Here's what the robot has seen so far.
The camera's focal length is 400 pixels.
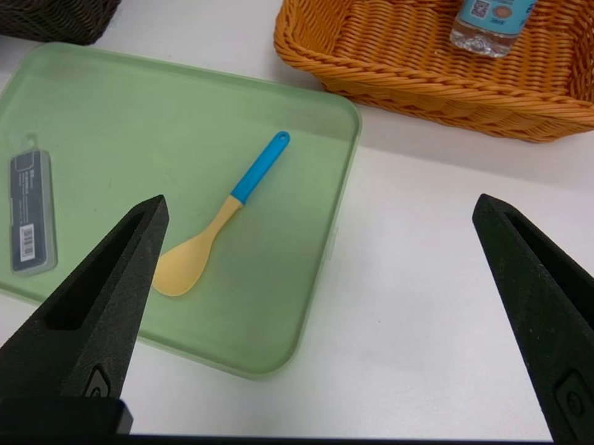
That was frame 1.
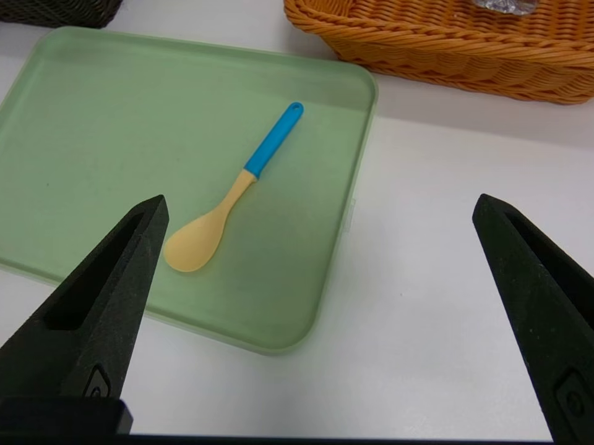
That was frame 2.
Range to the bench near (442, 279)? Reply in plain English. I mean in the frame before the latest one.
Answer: Estimated at 33.4 cm.
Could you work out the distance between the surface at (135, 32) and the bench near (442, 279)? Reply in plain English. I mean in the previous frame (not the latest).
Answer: Somewhere around 42.5 cm.
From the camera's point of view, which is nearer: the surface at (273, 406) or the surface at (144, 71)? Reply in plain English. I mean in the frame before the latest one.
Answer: The surface at (273, 406) is the nearer one.
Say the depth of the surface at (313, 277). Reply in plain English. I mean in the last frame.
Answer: Estimated at 32.2 cm.
